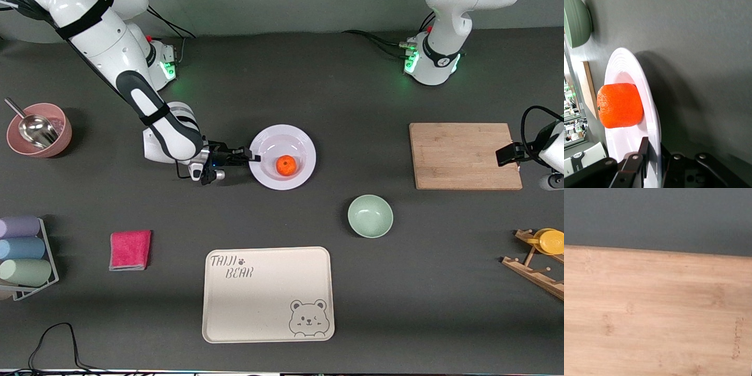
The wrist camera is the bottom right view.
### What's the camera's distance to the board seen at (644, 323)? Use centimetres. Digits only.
52.2

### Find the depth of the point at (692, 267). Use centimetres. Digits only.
48.2

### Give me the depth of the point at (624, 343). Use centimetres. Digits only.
53.7

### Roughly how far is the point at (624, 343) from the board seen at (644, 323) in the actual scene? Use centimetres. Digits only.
4.4

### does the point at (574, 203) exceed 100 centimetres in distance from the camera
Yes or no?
no

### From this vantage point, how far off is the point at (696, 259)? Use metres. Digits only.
0.478

